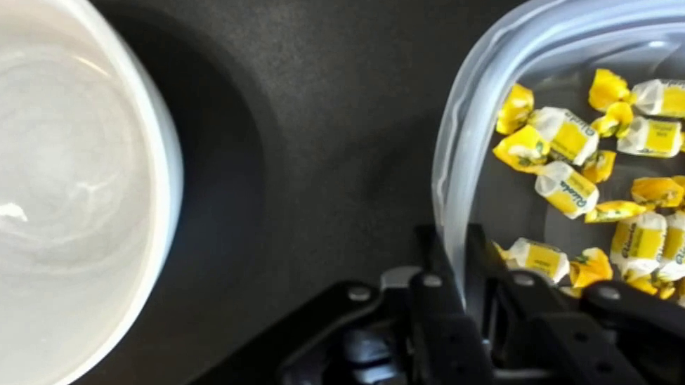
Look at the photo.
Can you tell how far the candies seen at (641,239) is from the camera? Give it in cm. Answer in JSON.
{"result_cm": 20.1}
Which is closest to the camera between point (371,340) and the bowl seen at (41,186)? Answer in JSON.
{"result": "point (371,340)"}
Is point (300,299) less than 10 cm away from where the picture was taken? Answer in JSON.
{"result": false}
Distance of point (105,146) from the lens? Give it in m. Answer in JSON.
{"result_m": 0.231}
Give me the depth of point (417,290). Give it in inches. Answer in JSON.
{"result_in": 4.9}
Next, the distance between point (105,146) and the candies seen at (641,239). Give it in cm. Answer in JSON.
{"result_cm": 22.8}
